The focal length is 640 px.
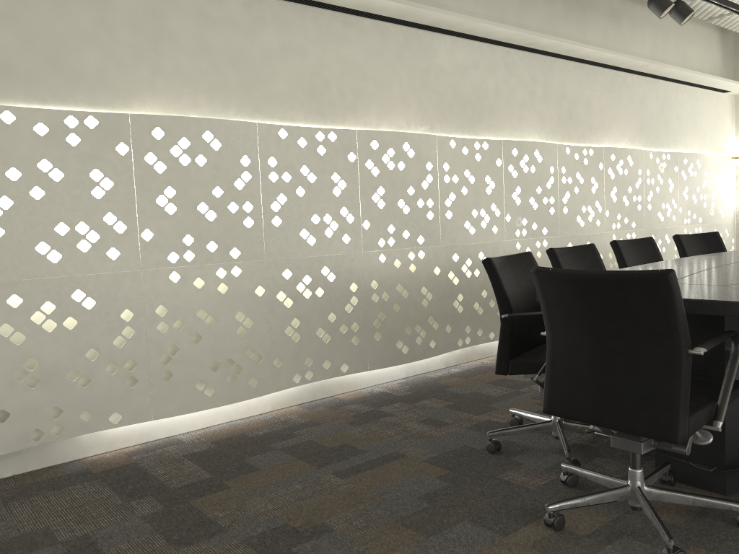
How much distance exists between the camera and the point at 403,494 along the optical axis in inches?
83.8

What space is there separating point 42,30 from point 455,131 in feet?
7.61

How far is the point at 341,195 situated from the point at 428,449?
1423 mm

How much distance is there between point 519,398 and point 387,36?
2097mm

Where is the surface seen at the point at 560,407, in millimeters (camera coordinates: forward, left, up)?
(1872, -558, -381)

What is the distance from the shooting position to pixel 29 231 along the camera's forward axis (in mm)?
2428

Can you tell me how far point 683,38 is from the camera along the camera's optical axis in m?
5.74

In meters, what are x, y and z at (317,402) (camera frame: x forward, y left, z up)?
(3.31, 0.27, -0.65)

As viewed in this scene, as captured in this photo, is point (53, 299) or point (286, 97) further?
point (286, 97)

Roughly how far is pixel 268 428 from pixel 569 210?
9.20 feet

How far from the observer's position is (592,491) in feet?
6.83

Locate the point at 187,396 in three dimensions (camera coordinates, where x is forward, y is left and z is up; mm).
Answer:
(2837, 805, -529)

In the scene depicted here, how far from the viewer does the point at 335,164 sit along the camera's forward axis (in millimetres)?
3323

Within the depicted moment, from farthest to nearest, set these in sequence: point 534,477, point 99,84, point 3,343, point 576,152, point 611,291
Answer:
1. point 576,152
2. point 99,84
3. point 3,343
4. point 534,477
5. point 611,291

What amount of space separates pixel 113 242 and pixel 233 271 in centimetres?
59

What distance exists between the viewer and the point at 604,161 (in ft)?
16.0

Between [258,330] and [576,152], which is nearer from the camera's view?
[258,330]

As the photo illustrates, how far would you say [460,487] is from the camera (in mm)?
2160

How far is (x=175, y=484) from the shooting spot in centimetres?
232

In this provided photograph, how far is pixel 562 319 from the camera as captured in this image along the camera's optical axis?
1837 millimetres

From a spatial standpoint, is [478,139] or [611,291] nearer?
[611,291]

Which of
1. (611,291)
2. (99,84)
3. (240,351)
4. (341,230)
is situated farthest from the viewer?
(341,230)

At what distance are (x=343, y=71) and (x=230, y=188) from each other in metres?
0.97
